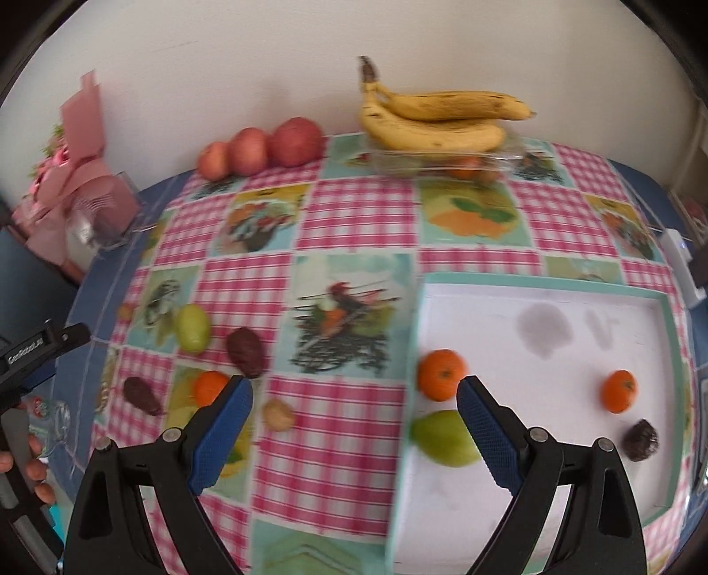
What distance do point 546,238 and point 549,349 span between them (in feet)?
0.384

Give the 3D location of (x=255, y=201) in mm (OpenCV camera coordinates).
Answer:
(-128, -136, 323)

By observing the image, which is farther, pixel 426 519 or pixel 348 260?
pixel 348 260

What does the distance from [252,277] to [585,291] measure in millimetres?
324

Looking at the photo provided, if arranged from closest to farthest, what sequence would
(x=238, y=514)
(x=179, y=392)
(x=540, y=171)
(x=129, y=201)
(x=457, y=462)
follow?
(x=457, y=462) < (x=238, y=514) < (x=179, y=392) < (x=540, y=171) < (x=129, y=201)

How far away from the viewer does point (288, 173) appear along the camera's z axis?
352 millimetres

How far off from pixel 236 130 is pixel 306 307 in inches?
14.93

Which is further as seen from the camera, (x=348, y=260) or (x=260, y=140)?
(x=260, y=140)

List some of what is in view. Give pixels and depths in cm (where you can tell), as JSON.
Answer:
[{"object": "green pear", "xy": [443, 436], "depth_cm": 14.5}, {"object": "checked cloth", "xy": [336, 451], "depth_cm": 18.1}, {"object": "dark wrinkled fruit", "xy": [640, 440]}]

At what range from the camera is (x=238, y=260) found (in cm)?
28.2

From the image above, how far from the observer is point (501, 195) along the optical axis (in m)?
0.258

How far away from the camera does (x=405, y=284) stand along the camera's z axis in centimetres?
23.2

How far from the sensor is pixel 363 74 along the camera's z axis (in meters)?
0.224

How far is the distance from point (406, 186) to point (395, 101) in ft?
0.340

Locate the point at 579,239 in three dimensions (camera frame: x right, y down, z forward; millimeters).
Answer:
(245, -70, 211)

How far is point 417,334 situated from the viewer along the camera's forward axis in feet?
0.604

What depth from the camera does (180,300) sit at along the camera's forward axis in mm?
278

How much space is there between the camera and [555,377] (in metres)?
0.167
